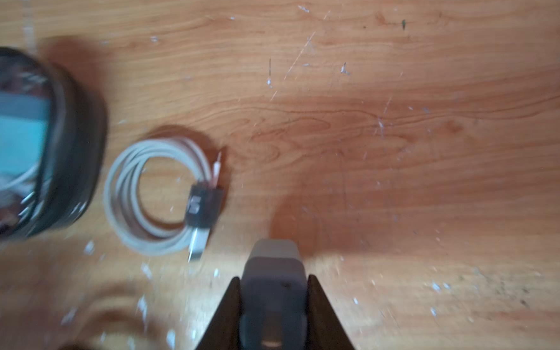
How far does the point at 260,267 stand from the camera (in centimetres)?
8.4

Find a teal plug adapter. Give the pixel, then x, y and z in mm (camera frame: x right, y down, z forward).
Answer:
[273, 267], at (-3, 34, 85)

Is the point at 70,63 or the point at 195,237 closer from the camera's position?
the point at 195,237

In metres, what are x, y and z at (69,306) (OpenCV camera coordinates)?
(-0.145, 0.084, 0.146)

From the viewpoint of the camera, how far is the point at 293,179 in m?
0.14

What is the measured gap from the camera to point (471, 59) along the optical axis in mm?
143

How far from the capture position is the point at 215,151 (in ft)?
0.48

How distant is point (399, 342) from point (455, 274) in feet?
0.17

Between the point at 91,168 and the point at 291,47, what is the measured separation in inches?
6.16

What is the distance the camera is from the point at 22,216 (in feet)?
0.38

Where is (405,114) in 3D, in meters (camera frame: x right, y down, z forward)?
(0.084, -0.038, 0.144)

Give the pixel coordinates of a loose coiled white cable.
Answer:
(161, 198)

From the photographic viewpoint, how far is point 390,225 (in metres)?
0.14

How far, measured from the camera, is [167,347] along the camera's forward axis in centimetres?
14.4

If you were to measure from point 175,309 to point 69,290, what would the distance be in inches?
3.01

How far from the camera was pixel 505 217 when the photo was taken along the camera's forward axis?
0.14 metres

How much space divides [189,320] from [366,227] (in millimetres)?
130
